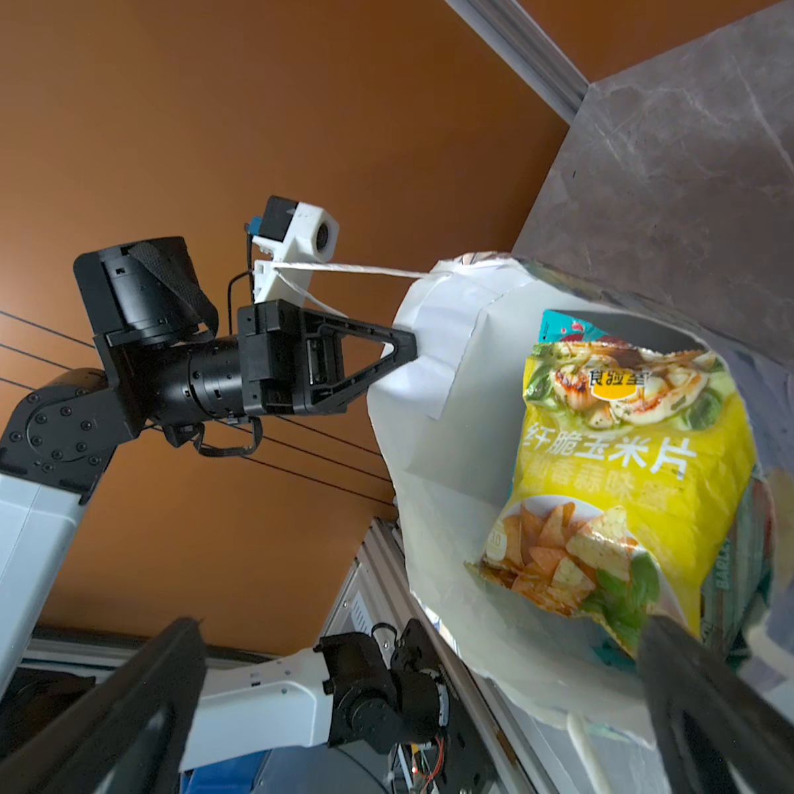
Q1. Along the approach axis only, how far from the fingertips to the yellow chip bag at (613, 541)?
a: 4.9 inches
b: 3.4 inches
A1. b

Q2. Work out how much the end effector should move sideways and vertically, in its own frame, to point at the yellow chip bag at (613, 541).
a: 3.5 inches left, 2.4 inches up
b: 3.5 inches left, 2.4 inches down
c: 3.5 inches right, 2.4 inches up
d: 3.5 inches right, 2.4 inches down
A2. d

